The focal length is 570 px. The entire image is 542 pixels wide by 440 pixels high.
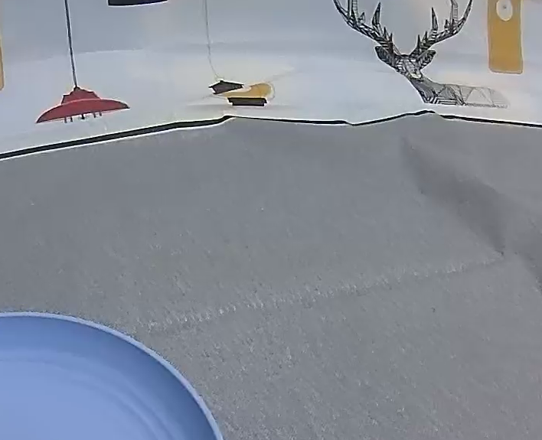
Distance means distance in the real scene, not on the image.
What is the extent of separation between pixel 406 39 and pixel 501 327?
0.408 metres

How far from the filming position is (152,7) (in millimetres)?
532

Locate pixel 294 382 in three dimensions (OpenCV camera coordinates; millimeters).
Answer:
(13, 82, 283)

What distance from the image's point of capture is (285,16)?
0.580 meters

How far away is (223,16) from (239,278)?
33.1cm

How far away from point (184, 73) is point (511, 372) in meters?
0.399

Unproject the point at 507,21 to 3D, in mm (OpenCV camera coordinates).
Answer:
(307, -266, 668)

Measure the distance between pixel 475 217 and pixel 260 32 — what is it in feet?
0.986

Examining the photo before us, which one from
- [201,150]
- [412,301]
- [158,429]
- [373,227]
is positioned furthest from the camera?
[201,150]

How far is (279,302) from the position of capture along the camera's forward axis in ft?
1.072

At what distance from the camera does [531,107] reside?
63.1 cm

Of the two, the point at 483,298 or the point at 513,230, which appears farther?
the point at 513,230

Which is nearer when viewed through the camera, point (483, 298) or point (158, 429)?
point (158, 429)

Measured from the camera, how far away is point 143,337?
293 mm

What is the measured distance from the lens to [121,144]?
44.0 centimetres

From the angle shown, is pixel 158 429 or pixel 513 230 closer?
pixel 158 429

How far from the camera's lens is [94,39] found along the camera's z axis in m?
0.525

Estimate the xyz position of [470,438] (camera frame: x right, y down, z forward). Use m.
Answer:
(0.105, 0.106, 0.265)

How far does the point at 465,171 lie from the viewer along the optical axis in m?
0.451

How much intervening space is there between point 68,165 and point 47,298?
138mm

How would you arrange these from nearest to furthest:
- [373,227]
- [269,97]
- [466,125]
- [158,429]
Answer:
[158,429], [373,227], [269,97], [466,125]

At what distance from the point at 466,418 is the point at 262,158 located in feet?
0.816

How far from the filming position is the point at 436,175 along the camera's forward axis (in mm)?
446
